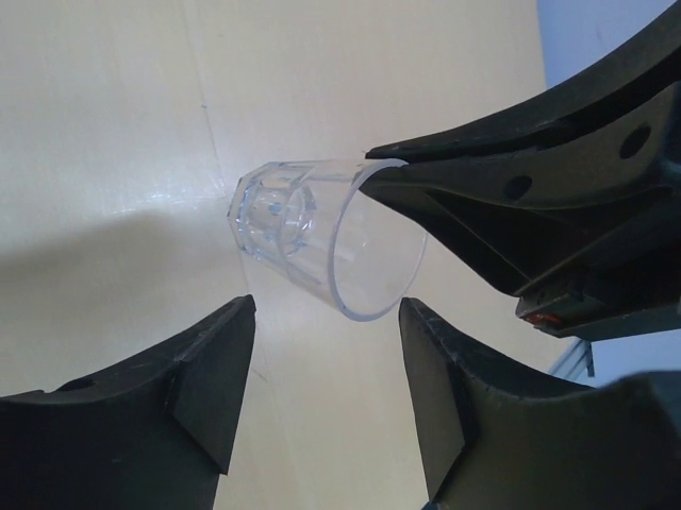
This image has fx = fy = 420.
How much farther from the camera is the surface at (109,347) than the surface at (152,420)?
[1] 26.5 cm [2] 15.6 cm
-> [2]
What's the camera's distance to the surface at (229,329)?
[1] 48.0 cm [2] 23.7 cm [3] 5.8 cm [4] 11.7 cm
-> [4]
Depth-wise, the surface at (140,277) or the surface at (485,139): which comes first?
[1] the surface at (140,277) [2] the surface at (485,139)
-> [2]
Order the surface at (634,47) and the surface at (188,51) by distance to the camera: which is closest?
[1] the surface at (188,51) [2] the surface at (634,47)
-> [2]
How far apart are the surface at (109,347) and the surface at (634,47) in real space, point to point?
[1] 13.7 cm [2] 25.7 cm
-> [2]
